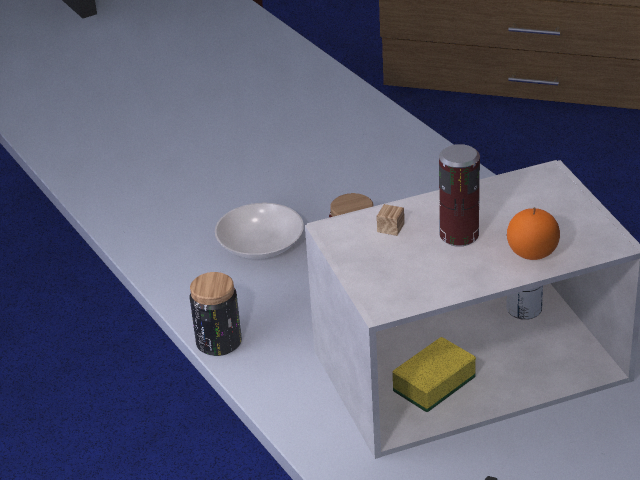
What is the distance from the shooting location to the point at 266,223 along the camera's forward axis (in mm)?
2354

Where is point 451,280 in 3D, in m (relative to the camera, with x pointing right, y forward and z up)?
(0.171, 1.843, -0.053)

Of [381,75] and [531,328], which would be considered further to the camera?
[381,75]

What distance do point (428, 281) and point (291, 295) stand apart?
16.10 inches

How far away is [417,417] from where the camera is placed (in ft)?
6.42

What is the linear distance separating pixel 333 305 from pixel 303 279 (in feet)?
1.06

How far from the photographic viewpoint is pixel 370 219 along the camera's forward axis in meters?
1.97

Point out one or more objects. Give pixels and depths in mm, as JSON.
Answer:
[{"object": "bowl", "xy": [259, 230], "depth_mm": 2346}, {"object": "can", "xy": [459, 194], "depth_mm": 1847}]

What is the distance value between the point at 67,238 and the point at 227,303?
1.45 meters

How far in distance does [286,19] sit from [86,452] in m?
1.86

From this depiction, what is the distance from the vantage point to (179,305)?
86.72 inches

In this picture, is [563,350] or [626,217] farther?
[626,217]

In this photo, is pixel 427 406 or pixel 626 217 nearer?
pixel 427 406

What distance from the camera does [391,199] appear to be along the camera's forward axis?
240.5 centimetres

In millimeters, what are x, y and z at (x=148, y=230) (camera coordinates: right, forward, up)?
(-287, 2371, 16)

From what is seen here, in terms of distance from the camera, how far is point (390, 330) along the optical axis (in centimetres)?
211.1

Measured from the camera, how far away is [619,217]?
11.002 feet

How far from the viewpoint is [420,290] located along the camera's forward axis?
1.83 metres
